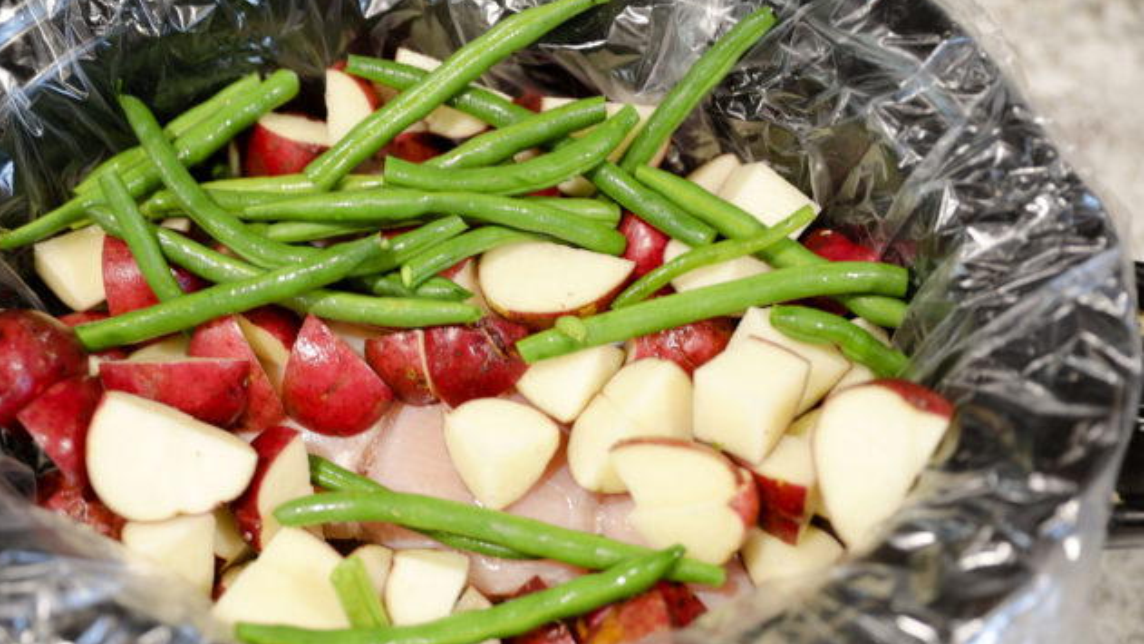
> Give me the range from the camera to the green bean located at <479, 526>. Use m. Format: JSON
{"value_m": 0.37}
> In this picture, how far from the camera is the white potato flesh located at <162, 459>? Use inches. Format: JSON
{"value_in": 14}
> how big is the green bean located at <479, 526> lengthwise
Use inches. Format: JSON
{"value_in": 4}
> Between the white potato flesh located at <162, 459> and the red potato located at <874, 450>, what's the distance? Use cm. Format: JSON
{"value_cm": 17}
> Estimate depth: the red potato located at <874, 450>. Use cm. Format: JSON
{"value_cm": 35}
